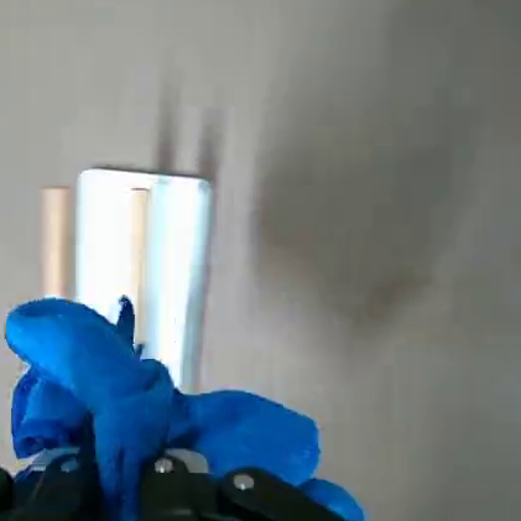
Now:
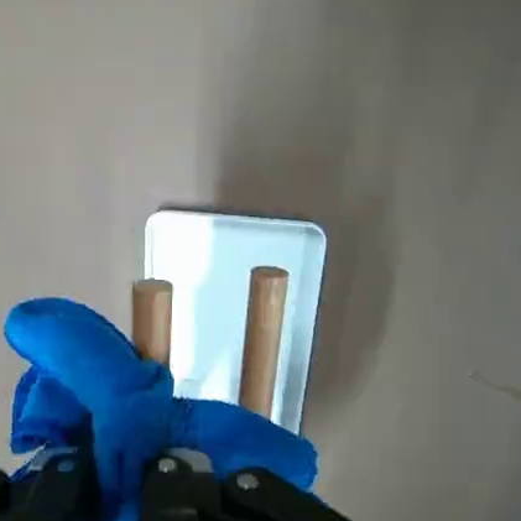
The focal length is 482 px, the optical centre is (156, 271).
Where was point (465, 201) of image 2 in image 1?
[309, 165]
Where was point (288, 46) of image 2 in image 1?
[185, 51]
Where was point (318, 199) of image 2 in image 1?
[208, 163]
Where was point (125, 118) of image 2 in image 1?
[70, 100]
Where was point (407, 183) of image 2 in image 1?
[269, 152]
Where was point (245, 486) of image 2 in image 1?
on the gripper
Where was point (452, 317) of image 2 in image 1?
[305, 253]
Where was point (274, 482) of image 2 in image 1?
on the gripper
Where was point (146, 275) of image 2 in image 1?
[84, 221]
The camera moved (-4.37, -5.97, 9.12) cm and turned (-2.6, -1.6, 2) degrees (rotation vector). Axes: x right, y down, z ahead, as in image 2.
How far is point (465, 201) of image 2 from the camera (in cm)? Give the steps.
Same point in image 1: (309, 165)
Lens distortion: small
With the camera's turn undone = (309, 165) rotated by (2.6, 1.6, -2) degrees = (322, 135)
Shift in x = 322 − 465 = -143 px
Pixels from centre = 322 − 156 = 166 px
Depth = (focal length × move right − pixels from centre × move ahead) ÷ shift = (482 × (-4.37) − 166 × 9.12) ÷ (-143) = (-2106.34 − 1513.92) ÷ (-143) = -3620.26 ÷ (-143) = 25.3 cm
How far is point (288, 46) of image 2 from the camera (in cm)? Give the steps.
Same point in image 1: (185, 51)
Lens distortion: small
With the camera's turn undone = (185, 51) rotated by (2.6, 1.6, -2) degrees = (191, 22)
Shift in x = 191 − 288 = -97 px
Pixels from centre = 191 − 156 = 35 px
Depth = (focal length × move right − pixels from centre × move ahead) ÷ shift = (482 × (-4.37) − 35 × 9.12) ÷ (-97) = (-2106.34 − 319.2) ÷ (-97) = -2425.54 ÷ (-97) = 25.0 cm
